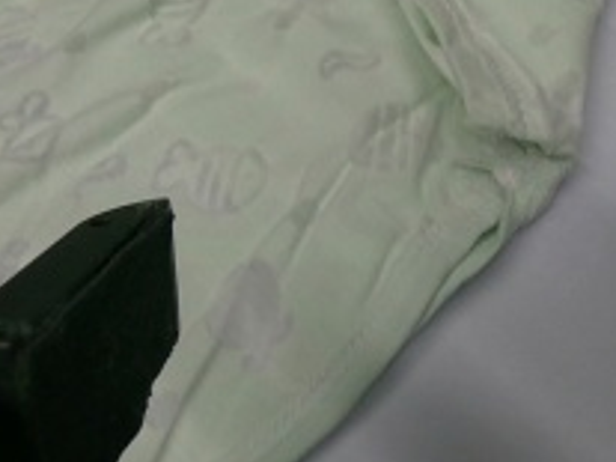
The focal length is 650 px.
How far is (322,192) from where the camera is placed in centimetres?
17.1

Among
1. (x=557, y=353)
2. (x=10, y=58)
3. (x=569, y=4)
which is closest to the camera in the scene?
(x=557, y=353)

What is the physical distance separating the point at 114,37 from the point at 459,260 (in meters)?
0.134

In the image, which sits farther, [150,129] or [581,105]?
[150,129]

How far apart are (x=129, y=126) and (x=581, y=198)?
0.130 meters

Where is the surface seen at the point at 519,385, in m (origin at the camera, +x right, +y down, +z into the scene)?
(0.048, 0.035, 0.144)

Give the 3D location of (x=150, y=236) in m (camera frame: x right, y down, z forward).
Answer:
(-0.020, 0.001, 0.085)

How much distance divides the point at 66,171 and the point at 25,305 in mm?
132

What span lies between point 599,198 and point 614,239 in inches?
0.48

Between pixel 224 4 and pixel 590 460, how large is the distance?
16.8cm

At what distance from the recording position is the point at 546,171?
0.160 meters

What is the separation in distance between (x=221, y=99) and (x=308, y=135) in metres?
0.032

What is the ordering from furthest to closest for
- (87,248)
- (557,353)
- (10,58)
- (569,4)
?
1. (10,58)
2. (569,4)
3. (557,353)
4. (87,248)

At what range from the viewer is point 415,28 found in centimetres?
18.8

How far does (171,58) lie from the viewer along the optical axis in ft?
0.674

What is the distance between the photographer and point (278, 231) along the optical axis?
0.557 ft

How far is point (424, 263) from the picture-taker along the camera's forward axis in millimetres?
155

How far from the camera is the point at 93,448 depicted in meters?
0.074

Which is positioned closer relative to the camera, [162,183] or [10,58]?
[162,183]

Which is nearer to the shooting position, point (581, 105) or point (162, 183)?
point (581, 105)

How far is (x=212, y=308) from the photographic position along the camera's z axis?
0.539 ft

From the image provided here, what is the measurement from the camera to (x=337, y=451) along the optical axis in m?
0.145

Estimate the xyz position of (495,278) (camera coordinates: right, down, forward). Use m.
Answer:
(0.046, 0.012, 0.156)
